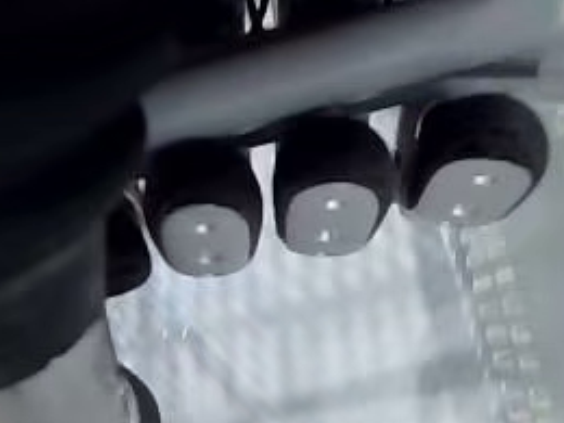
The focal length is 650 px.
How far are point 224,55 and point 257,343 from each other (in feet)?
0.969

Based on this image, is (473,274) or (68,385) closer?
(68,385)

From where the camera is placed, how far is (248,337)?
0.365m

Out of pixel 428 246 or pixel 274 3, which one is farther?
pixel 428 246

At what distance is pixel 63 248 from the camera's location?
0.206 ft

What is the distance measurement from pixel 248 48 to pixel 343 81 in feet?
0.041

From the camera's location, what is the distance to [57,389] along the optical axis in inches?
2.97

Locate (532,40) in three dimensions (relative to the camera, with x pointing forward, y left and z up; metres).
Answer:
(0.083, -0.029, 0.020)

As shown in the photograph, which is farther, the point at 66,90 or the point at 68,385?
the point at 68,385

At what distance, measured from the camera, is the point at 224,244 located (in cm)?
9.7

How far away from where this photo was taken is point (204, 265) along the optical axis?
0.330 ft

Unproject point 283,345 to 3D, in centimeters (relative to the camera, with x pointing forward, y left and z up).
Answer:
(36.4, 0.0, -7.6)

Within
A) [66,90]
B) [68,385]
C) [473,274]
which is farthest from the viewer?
[473,274]

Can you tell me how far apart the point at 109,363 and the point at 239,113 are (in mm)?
37

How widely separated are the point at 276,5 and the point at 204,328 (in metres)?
0.295

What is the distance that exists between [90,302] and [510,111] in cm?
5.9

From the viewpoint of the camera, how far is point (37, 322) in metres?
0.066

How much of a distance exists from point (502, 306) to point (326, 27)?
26.1 cm

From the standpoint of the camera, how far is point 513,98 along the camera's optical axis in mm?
91

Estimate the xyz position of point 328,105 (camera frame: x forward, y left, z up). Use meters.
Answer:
(0.087, -0.006, 0.013)

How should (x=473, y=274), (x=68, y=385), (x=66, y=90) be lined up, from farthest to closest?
(x=473, y=274), (x=68, y=385), (x=66, y=90)

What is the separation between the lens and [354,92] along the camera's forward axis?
0.282 feet

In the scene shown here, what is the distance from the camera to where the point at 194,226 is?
0.304ft
